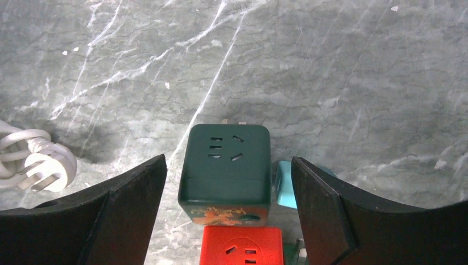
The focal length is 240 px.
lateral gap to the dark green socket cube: Left: 0.2 cm.
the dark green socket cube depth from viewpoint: 14.1 cm.
